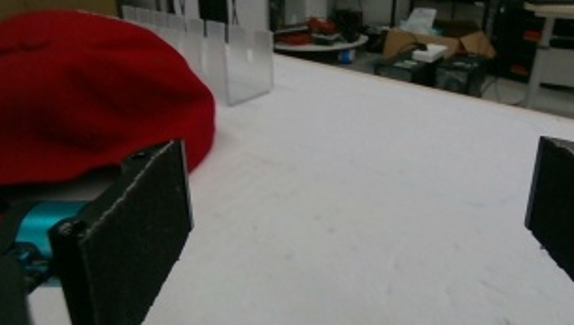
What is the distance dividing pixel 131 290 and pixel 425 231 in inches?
7.64

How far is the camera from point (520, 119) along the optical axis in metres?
0.379

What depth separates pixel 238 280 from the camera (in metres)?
0.207

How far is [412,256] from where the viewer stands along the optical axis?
218 mm

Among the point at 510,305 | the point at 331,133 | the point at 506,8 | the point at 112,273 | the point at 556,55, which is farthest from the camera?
the point at 506,8

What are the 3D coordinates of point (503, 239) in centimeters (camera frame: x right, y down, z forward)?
(12.3, 4.3, 22.6)

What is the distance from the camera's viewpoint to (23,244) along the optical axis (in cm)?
6.9

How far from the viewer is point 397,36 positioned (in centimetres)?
271.6

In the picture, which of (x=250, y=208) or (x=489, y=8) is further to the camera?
(x=489, y=8)

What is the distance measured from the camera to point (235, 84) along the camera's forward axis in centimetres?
45.8

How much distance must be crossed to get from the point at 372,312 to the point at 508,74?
2885 mm

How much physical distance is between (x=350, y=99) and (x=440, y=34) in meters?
2.559

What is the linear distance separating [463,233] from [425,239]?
2.3 cm

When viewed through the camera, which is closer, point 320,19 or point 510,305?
point 510,305

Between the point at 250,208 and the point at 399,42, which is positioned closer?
the point at 250,208

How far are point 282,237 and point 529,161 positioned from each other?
0.208 m

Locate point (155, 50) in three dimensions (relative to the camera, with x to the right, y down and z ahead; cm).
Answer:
(-9.4, -8.1, 29.9)

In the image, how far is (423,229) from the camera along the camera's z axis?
237 mm

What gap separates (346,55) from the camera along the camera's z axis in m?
3.197

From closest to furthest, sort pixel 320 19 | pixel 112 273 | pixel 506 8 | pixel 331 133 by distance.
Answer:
pixel 112 273, pixel 331 133, pixel 506 8, pixel 320 19

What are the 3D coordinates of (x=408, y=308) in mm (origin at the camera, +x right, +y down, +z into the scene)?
(56, 67, 187)

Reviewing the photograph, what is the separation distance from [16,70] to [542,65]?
73.72 inches

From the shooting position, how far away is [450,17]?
117.40 inches
